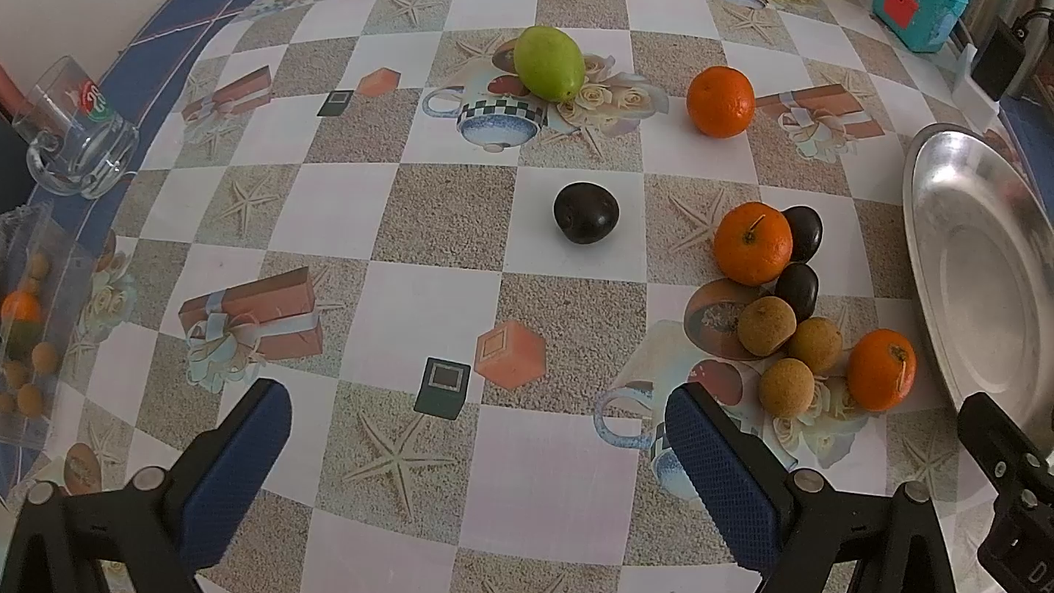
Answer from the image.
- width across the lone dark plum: 3 cm
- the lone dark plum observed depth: 19 cm
